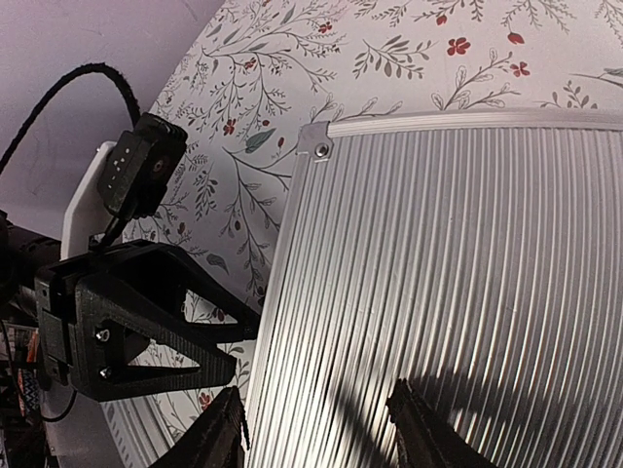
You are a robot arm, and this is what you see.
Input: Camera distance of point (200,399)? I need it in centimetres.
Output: 23.1 cm
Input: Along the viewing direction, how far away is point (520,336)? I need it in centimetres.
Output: 7.9 cm
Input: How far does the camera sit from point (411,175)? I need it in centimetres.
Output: 11.2 cm
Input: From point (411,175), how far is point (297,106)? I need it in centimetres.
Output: 16.2 cm
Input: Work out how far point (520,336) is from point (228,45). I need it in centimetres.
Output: 40.1 cm
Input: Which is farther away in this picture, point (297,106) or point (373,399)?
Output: point (297,106)
